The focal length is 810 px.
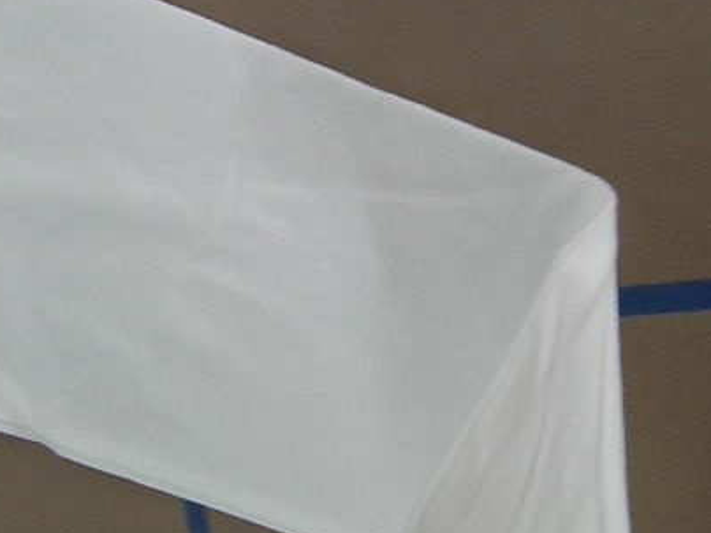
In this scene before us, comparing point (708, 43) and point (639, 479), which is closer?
point (708, 43)

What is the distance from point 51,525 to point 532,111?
25.9cm

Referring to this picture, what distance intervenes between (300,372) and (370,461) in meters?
0.041

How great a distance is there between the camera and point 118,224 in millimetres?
313

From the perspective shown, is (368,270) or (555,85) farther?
(368,270)

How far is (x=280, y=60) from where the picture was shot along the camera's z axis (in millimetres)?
289

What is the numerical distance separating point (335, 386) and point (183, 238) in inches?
3.14

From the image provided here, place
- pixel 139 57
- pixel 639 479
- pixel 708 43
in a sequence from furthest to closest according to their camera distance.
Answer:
pixel 139 57
pixel 639 479
pixel 708 43

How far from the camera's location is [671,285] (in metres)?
0.262

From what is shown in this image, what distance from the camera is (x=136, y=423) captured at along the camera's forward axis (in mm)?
323

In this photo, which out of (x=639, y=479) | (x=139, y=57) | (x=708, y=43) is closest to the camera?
(x=708, y=43)

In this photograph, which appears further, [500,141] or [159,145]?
[159,145]

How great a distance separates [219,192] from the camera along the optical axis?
0.981 feet

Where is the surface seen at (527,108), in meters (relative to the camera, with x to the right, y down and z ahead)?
(0.056, -0.051, 0.268)

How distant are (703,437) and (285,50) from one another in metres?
0.190

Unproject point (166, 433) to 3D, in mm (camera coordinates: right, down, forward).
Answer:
(-75, 66, 319)

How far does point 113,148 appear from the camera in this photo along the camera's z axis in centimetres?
30.9

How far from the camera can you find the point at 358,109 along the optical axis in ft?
0.929

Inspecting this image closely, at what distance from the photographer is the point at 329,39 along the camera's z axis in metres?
0.284

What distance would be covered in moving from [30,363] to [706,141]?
26.8 centimetres

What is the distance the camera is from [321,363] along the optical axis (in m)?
0.297

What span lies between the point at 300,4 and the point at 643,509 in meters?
0.207

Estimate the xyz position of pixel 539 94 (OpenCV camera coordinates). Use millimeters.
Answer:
(59, -56, 266)
